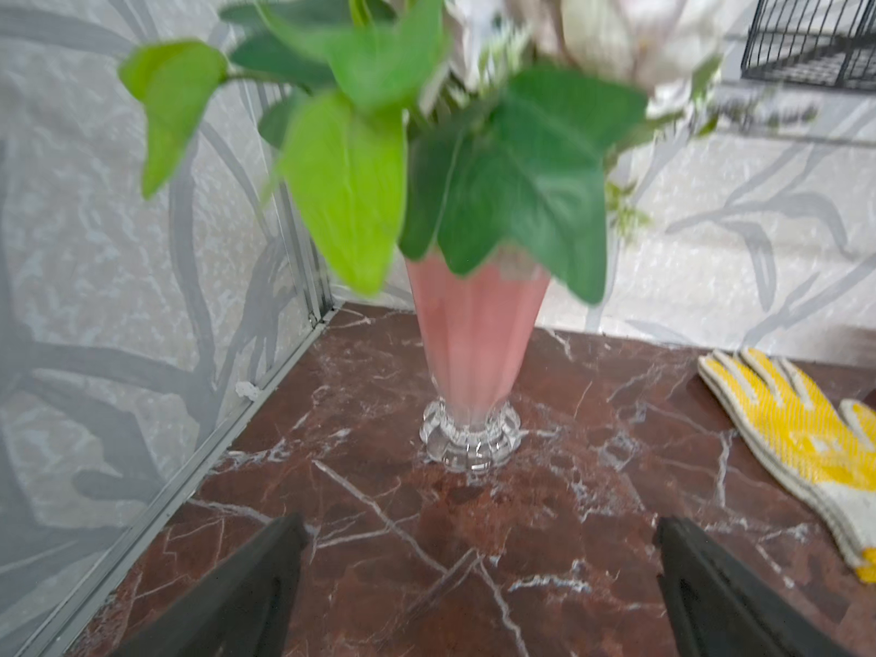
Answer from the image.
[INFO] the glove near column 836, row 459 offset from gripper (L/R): 0.314 meters right
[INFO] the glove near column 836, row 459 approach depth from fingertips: 0.176 meters
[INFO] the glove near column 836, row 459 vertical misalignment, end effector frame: 0.155 meters down
